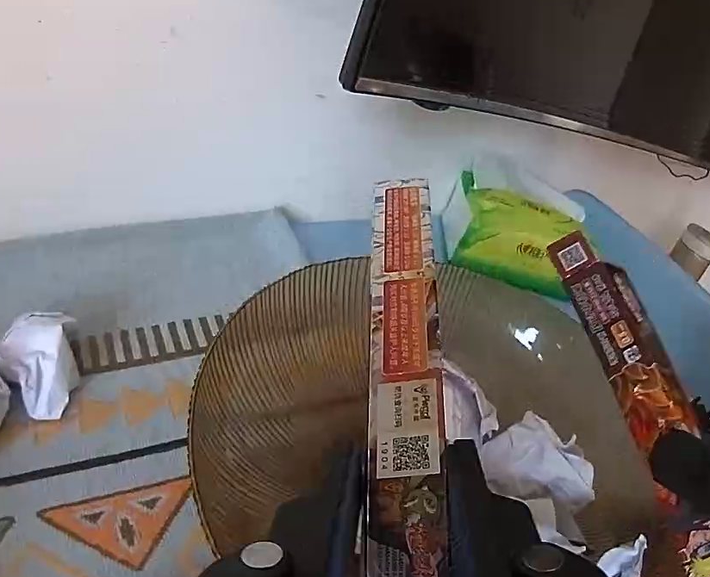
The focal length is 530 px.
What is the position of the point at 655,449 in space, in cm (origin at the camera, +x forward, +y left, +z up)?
(14.7, -9.8, -5.2)

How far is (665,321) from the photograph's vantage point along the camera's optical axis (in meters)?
0.443

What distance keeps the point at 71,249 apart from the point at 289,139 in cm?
18.4

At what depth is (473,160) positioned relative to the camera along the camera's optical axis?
1.642ft

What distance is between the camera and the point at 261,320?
242 mm

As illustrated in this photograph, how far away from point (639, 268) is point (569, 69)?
231mm

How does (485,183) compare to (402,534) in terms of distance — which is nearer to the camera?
(402,534)

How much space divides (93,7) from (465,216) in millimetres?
342

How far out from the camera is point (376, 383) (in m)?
0.125

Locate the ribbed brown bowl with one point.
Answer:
(251, 400)

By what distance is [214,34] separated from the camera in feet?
1.031

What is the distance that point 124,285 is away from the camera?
0.333m

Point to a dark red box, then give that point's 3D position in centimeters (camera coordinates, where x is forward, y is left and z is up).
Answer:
(621, 331), at (17.4, -9.6, -1.5)

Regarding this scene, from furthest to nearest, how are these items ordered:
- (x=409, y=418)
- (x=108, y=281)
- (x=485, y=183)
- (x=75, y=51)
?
(x=485, y=183)
(x=108, y=281)
(x=75, y=51)
(x=409, y=418)

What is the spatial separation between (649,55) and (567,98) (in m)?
0.098

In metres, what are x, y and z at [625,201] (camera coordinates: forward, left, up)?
(0.686, -0.385, 0.130)

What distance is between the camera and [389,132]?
437mm

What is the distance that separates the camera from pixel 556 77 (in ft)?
1.079

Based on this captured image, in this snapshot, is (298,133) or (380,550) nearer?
(380,550)
